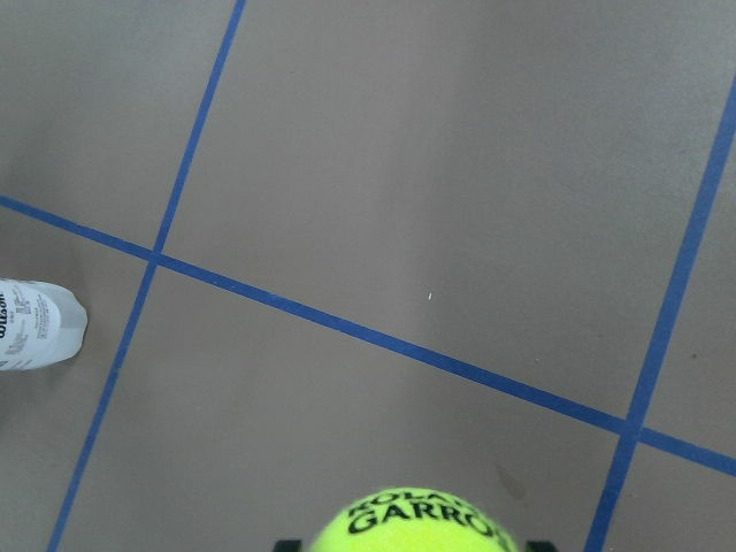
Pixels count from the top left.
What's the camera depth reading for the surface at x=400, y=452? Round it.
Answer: 38cm
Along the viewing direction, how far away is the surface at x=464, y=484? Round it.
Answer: 36cm
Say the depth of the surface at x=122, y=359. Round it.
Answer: 47cm
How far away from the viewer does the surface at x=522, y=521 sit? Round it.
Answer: 35cm
